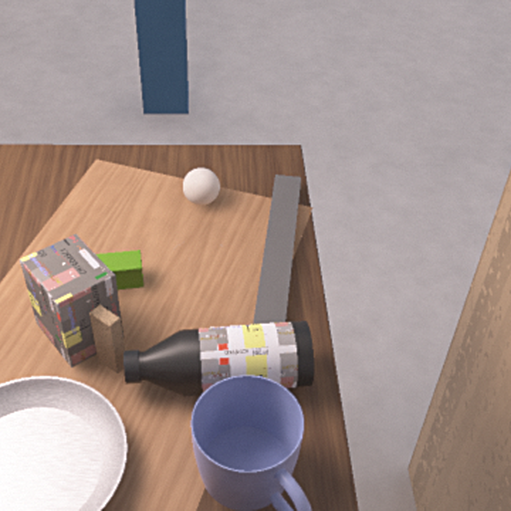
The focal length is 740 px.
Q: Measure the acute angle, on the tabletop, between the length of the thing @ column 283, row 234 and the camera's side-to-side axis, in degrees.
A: ~84°
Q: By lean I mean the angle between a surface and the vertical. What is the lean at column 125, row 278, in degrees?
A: ~0°
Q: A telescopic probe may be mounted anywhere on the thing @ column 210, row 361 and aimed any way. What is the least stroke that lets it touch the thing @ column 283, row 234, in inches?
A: ~0.7 inches
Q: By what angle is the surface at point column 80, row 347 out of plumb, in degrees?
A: ~0°
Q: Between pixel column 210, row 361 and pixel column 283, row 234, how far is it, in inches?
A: ~8.6 inches
